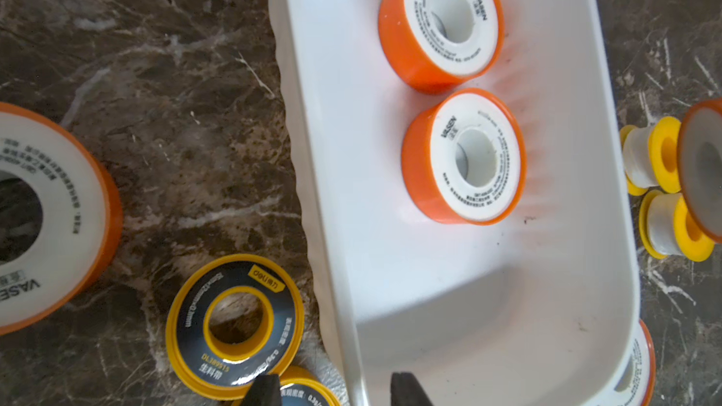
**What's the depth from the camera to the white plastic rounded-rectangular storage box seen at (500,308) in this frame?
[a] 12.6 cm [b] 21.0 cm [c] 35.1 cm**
[b]

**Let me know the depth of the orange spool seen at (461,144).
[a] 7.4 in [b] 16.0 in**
[a]

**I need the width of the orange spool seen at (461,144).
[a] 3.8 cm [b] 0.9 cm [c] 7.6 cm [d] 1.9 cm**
[c]

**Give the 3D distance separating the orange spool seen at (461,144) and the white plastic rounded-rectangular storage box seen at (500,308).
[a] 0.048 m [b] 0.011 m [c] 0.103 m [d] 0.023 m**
[c]

